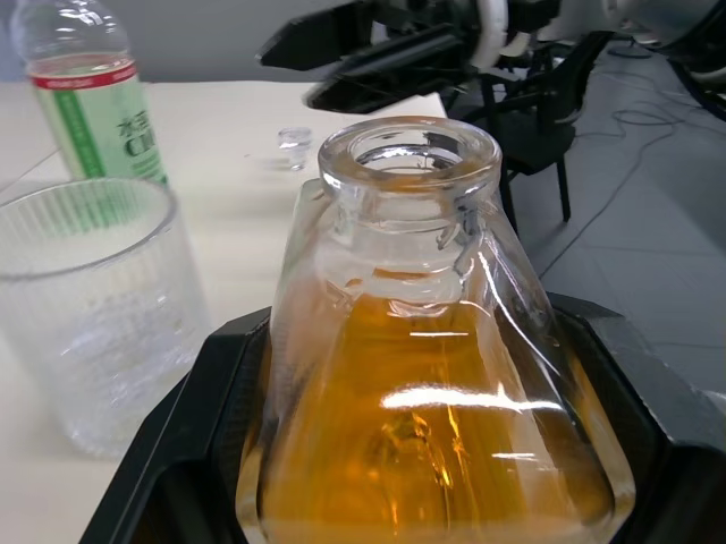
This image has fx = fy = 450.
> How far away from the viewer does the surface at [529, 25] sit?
0.224 m
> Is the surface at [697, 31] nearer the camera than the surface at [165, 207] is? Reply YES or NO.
NO
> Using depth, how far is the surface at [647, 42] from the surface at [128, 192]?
0.312 m
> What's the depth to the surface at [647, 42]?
0.280 m
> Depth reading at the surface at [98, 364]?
0.153 m
